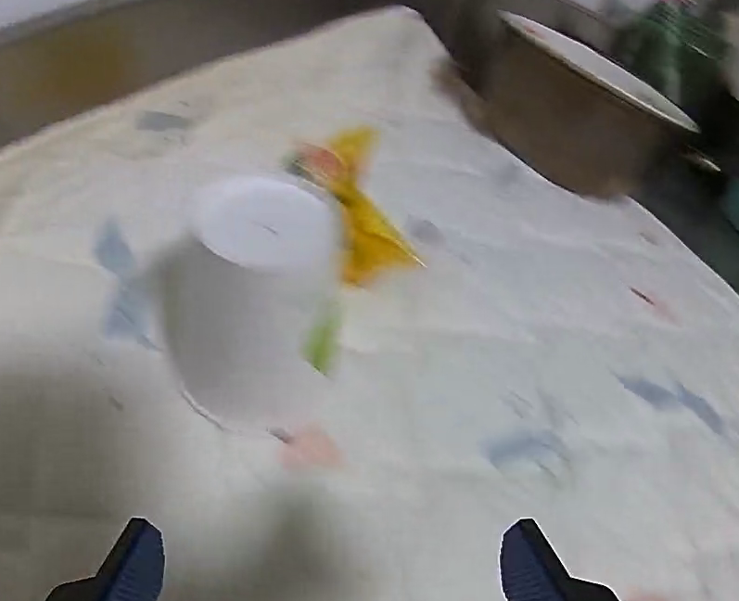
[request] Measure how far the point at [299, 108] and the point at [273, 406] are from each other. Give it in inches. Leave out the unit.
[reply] 9.8
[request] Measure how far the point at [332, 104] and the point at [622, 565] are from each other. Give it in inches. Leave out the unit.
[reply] 14.1
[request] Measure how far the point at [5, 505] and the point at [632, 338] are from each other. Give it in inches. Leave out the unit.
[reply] 13.5
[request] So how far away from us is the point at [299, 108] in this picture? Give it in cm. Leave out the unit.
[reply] 39.4
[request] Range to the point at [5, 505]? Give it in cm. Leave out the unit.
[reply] 17.2
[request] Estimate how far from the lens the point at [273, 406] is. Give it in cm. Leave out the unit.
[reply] 22.1
